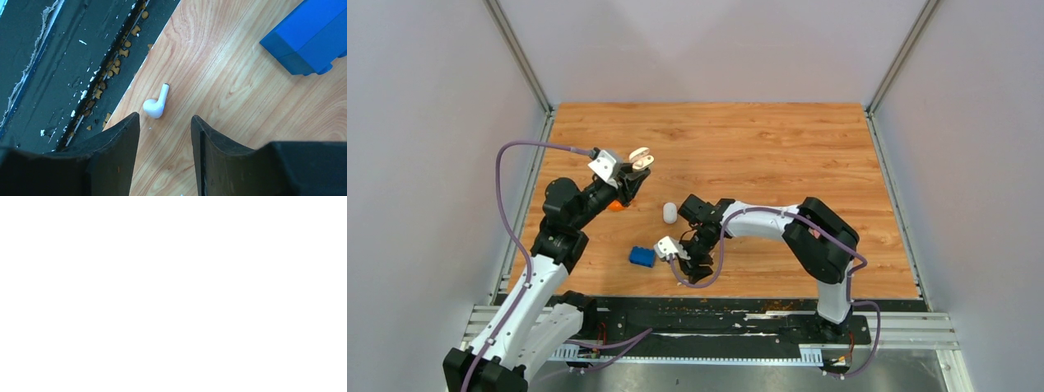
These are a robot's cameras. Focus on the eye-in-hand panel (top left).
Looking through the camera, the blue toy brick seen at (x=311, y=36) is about 110 millimeters away.
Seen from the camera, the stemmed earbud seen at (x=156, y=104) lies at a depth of 156 millimeters.
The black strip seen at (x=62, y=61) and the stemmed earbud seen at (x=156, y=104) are 107 millimeters apart.
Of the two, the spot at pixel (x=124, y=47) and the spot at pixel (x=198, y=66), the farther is the spot at pixel (x=124, y=47).
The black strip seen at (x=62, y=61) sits 174 millimeters from the camera.
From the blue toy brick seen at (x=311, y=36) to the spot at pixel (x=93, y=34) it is 174 millimeters.
